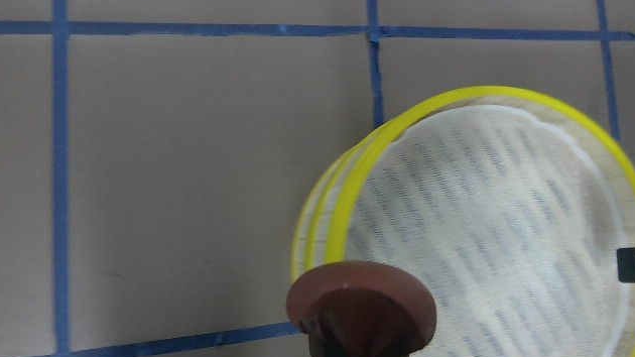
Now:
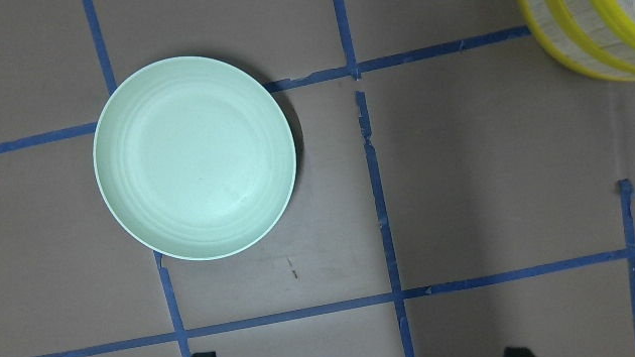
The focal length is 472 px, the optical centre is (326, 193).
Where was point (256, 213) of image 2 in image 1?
out of view
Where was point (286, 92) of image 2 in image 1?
out of view
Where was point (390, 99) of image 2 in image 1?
out of view
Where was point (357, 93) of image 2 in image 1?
out of view
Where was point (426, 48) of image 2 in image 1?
[173, 345]
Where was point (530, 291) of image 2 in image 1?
out of view
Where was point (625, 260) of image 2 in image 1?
out of view
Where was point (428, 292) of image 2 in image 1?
out of view
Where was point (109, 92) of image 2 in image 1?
out of view
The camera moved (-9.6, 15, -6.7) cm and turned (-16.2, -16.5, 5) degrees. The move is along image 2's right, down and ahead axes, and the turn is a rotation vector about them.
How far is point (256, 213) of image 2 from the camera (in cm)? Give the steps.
Same point in image 1: out of view, so can't triangulate
Estimated depth ≈ 47.9 cm
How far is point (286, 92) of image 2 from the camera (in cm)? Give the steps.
Same point in image 1: out of view, so can't triangulate
Estimated depth ≈ 46.4 cm
